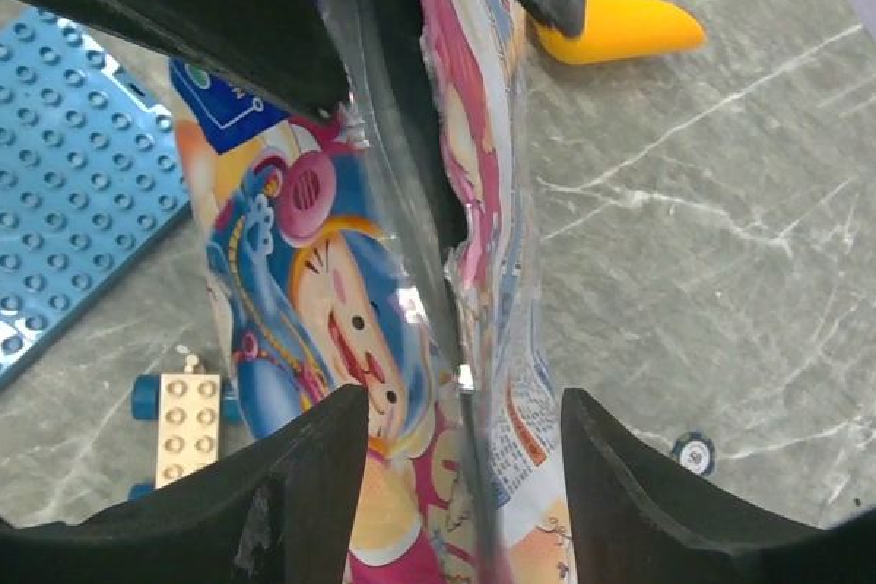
Prompt: The yellow scoop, left of the hand or right of it?
Response: right

Prompt: In this image, is the blue baseplate less than 200 mm from the tips of the fingers?
Response: no

Prompt: Distance from the jaw tips to the yellow scoop along the approach axis?
Response: ~333 mm

